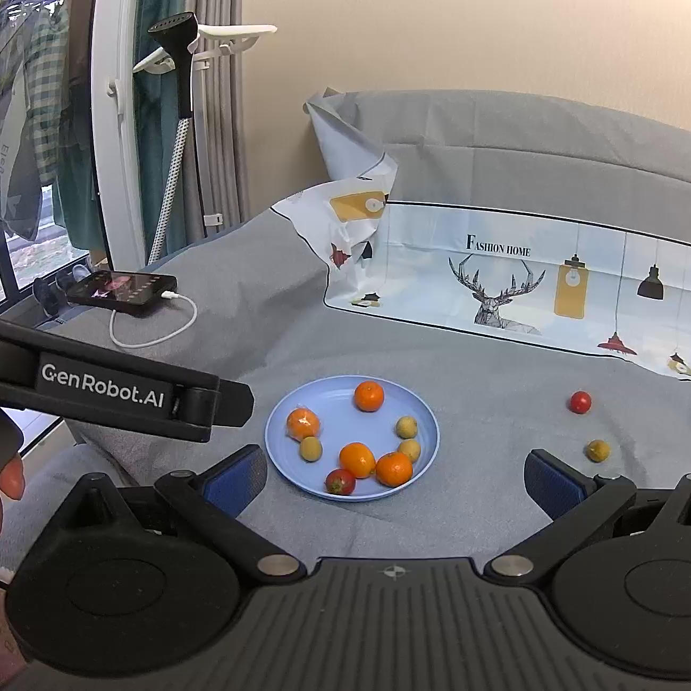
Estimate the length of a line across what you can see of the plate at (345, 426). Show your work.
Physical size: about 19.7 cm
Edges: (264, 438), (439, 438)
Apparent size = 439 - 264 = 175 px
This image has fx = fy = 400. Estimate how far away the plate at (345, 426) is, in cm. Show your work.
Distance from the camera = focal length * physical size / apparent size = 400 * 19.7 / 175 = 45.0 cm
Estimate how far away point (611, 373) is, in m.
0.582
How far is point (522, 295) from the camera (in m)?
0.750
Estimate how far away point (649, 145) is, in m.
0.571
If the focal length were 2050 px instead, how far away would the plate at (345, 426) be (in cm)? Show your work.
Distance from the camera = focal length * physical size / apparent size = 2050 * 19.7 / 175 = 230.8 cm
